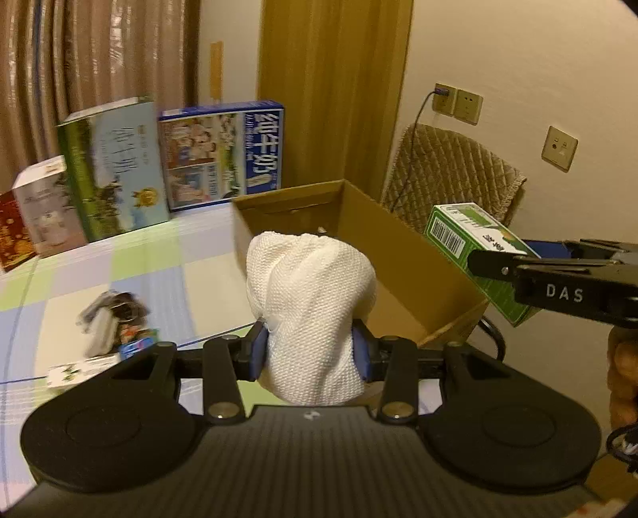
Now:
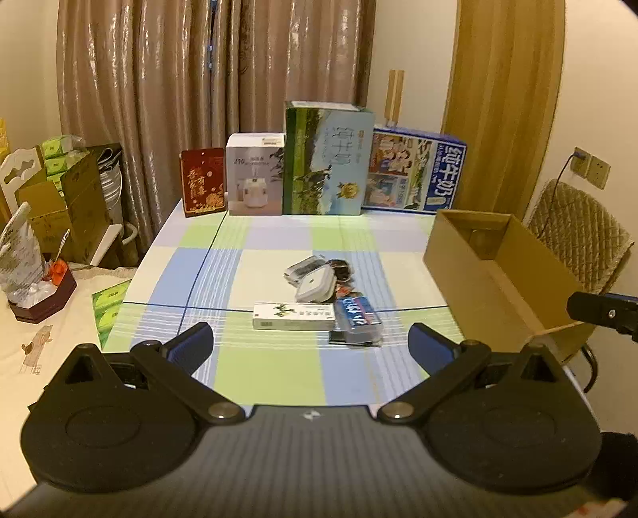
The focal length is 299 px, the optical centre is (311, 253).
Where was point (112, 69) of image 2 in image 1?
out of view
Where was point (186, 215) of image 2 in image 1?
[5, 271]
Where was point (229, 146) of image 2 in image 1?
[17, 187]
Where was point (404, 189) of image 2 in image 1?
[216, 176]
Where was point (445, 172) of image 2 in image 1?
[261, 145]
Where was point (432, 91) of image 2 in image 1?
[245, 55]
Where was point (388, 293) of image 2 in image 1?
[189, 320]
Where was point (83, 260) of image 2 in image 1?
out of view
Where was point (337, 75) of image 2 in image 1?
[165, 63]
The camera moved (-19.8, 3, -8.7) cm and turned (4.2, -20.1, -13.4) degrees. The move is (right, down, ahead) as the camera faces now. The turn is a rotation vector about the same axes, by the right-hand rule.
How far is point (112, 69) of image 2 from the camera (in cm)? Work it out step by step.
Match in image 1: out of view, so can't triangulate
Estimated depth: about 109.6 cm
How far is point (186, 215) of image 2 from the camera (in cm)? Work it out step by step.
Match in image 1: (5, 271)
Lens distortion: too large to triangulate
Estimated depth: about 69.5 cm
